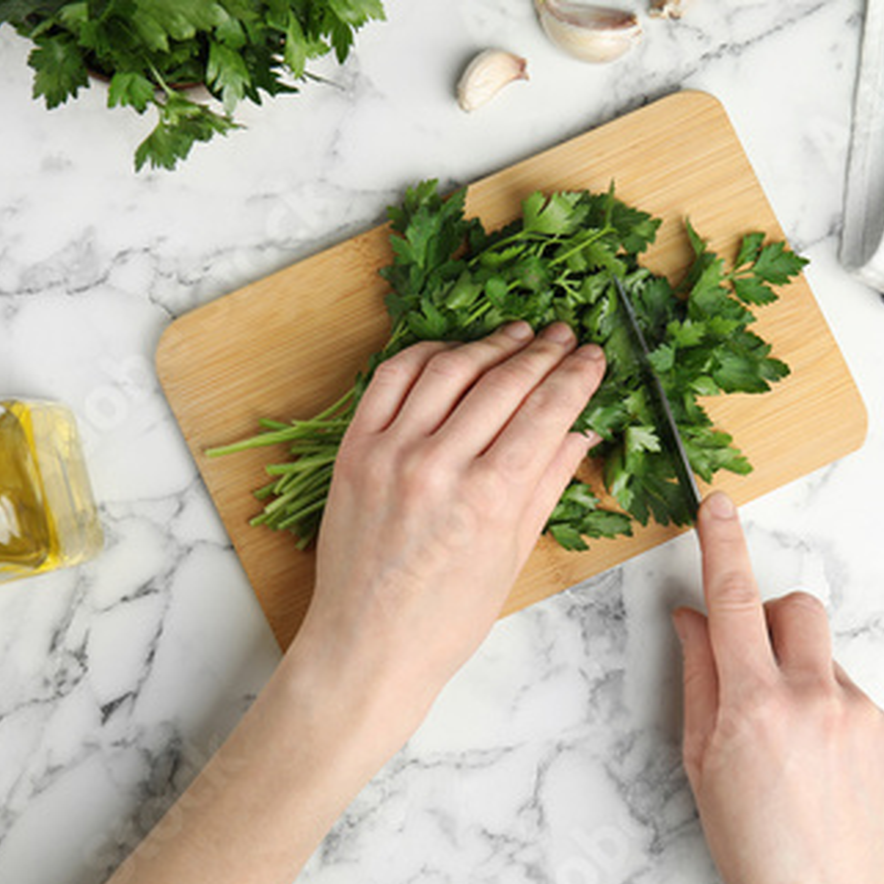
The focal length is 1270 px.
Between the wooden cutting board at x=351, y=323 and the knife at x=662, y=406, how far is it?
Approximately 13.7 cm.

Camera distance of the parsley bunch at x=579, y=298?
Roughly 51.3 cm.

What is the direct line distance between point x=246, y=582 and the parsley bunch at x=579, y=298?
approx 18.8 cm

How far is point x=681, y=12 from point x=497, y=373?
About 18.9 cm apart.

